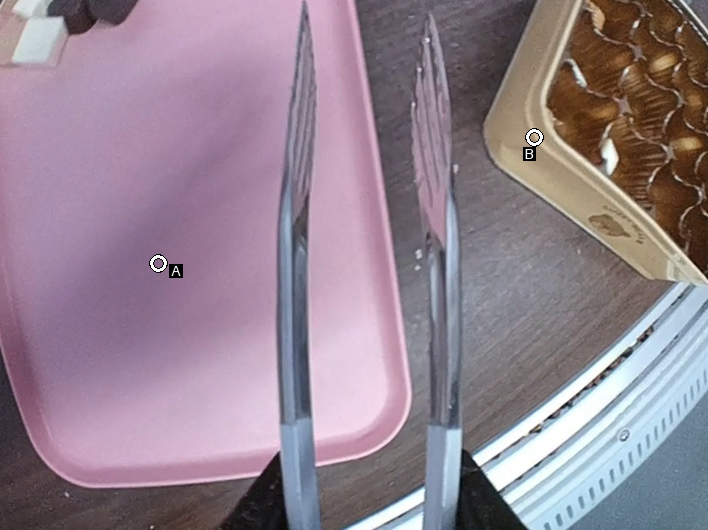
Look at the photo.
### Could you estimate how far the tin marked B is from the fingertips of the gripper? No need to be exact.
15 cm.

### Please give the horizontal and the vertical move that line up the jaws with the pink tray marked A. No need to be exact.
Left 11 cm, up 1 cm.

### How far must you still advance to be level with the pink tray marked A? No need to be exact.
10 cm.

